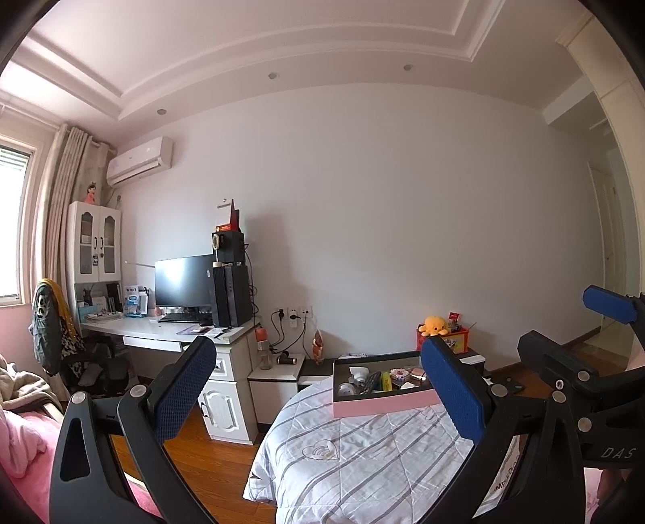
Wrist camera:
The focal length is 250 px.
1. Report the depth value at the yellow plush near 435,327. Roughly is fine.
approximately 1.4 metres
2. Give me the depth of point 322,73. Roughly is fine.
approximately 1.5 metres
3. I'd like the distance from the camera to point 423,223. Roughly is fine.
approximately 1.6 metres
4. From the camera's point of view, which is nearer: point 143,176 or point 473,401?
point 473,401
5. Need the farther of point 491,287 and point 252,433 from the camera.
point 491,287
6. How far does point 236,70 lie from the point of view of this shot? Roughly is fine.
approximately 1.4 metres
